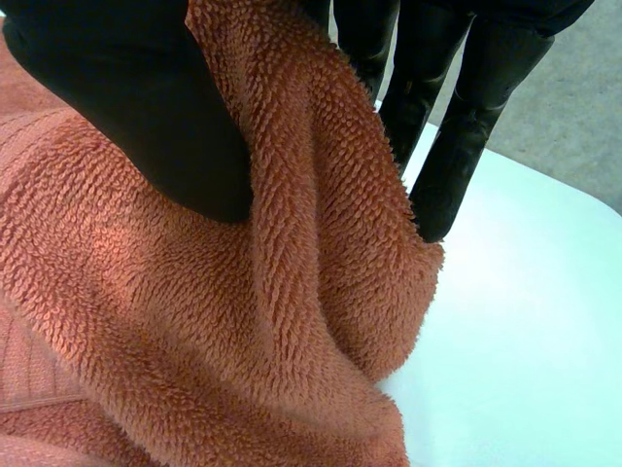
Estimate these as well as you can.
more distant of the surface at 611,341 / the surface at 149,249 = the surface at 611,341
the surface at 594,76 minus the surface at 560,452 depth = 32.1 cm
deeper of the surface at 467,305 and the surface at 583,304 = the surface at 583,304
